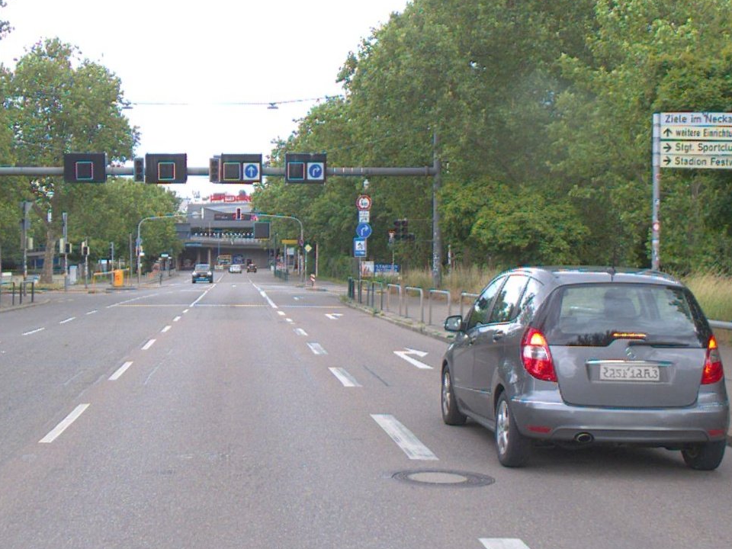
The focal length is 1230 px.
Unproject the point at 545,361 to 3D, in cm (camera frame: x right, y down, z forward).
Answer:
(131, 61, 919)

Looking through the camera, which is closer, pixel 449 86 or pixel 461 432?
pixel 461 432

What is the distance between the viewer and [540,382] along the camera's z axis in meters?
9.14

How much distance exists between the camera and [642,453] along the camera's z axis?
9.43 metres

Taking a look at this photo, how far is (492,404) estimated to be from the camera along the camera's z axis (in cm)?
1081

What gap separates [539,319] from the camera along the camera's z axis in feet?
30.6

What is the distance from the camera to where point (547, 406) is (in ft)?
29.9

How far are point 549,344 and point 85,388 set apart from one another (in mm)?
7594

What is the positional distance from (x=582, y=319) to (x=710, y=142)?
22.6 feet

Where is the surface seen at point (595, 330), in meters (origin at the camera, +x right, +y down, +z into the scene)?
(1.68, 0.39, 9.29)

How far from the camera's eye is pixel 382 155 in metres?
58.8

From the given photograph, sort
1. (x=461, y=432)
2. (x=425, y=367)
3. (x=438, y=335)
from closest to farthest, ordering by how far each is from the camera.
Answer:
1. (x=461, y=432)
2. (x=425, y=367)
3. (x=438, y=335)

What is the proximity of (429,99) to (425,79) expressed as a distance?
3.44ft

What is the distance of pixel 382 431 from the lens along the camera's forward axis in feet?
38.6

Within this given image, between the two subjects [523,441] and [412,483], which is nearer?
[412,483]

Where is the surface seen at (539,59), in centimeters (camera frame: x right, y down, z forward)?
(636, -756, 4619)

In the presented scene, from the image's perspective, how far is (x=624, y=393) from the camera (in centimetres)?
911

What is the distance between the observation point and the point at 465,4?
48.0 meters

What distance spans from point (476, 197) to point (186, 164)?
47.1 ft

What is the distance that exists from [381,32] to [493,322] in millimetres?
40443

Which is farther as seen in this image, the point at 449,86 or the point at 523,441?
the point at 449,86

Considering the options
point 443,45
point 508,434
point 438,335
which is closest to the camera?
point 508,434

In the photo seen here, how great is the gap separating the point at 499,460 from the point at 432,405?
3800 millimetres
